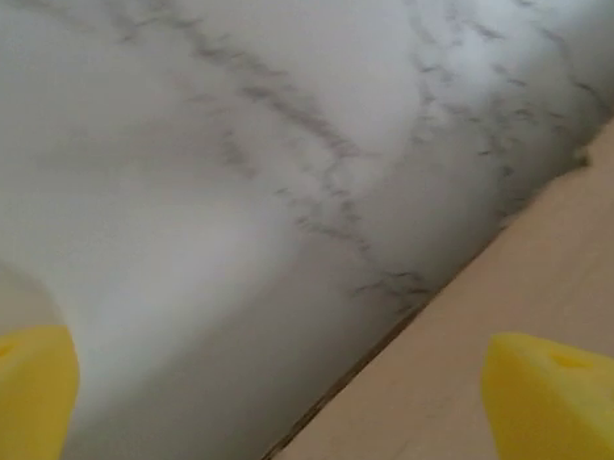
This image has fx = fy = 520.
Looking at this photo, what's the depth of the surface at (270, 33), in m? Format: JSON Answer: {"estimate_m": 0.10}
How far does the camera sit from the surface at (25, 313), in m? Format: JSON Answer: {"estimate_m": 0.09}
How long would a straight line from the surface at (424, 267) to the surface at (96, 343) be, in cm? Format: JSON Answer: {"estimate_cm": 9}
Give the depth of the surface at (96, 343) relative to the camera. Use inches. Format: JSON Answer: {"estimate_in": 4}
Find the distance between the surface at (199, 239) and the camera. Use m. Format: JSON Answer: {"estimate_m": 0.10}
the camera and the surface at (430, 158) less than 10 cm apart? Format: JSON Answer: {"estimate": false}
